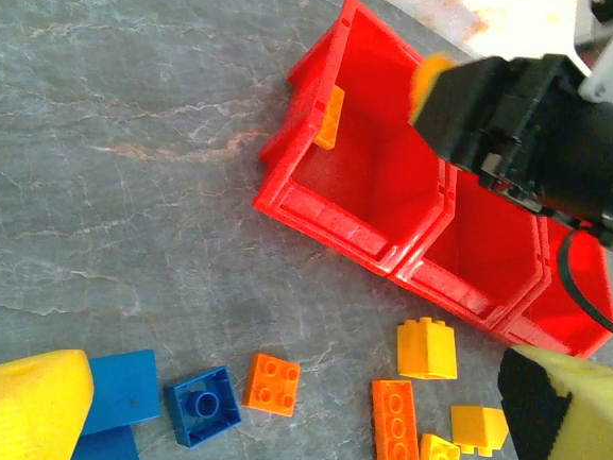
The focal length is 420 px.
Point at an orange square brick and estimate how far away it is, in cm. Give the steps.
Position in the image: (273, 384)
Opposite edges: (246, 379), (297, 389)
Size in the image = √((297 - 246)² + (389 - 379)²) = 52 px
Actual size ≈ 3.4 cm
Depth = focal length × actual size / size in the image = 420 × 3.4 / 52 = 27.5 cm
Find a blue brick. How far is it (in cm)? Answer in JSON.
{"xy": [202, 407], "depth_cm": 22.8}
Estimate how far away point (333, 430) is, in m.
0.28
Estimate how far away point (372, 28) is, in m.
0.33
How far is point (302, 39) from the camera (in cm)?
39.9
